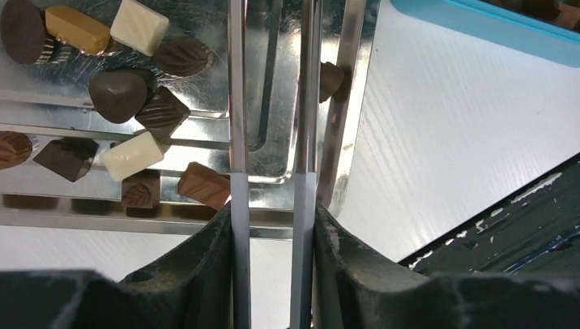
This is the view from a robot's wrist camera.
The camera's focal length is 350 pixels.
The camera sees the white table located at (447, 128) at a depth of 27 cm.
The estimated distance from the teal box located at (455, 10) to the white table located at (447, 128) is 9 cm.
In camera coordinates, the teal box located at (455, 10) has a depth of 20 cm.
Along the depth axis, the spot at pixel (520, 241) lies beyond the spot at pixel (194, 74) by 8 cm.
Straight-line distance, the spot at pixel (518, 232) to the spot at pixel (520, 241): 1 cm.
The depth of the spot at pixel (176, 239) is 26 cm.
The spot at pixel (561, 135) sits 29 cm from the camera.
When the spot at pixel (267, 111) and the spot at pixel (518, 232) are compared by camera distance, the farther is the spot at pixel (518, 232).
